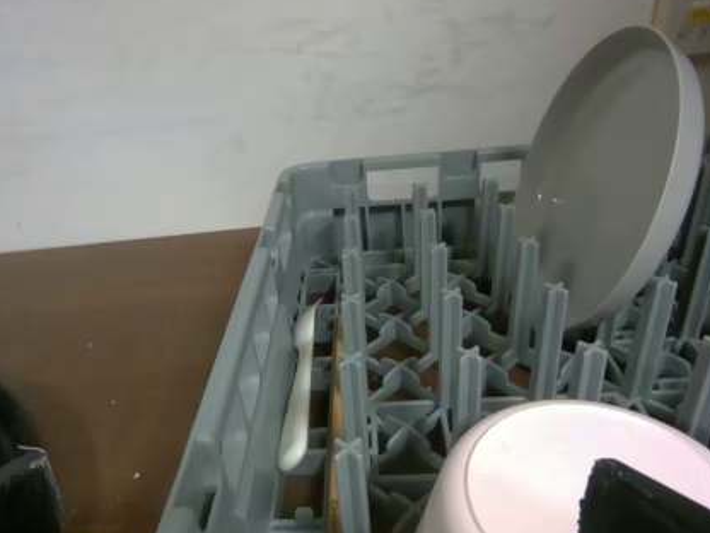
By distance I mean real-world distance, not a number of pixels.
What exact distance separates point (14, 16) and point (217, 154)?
22.7 cm

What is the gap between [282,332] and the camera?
347mm

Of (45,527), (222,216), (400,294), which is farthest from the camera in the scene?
(222,216)

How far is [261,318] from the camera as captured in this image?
0.981ft

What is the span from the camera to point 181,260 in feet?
1.861

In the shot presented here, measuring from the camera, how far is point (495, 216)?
0.466 metres

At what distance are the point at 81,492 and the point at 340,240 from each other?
0.285 metres

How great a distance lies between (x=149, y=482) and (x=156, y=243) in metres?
0.352

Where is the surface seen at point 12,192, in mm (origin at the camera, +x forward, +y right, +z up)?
(589, -379, 82)

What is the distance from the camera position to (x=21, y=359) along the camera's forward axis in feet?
1.412

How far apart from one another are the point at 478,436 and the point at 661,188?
16.2cm

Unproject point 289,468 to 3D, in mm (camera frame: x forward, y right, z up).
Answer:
(288, -35, -107)

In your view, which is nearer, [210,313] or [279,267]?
[279,267]

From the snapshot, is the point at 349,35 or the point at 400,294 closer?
the point at 400,294

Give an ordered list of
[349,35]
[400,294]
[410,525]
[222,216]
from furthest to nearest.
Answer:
[222,216], [349,35], [400,294], [410,525]

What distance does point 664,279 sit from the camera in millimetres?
295

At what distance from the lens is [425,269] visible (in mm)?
410

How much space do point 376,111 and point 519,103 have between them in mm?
148

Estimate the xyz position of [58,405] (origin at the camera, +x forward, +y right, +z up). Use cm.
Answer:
(37.8, -21.2, -9.9)

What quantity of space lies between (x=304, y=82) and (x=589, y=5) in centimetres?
28.2

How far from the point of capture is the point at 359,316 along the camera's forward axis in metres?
0.297

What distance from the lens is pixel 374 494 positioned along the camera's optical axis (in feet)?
0.887

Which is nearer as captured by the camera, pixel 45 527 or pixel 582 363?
pixel 45 527
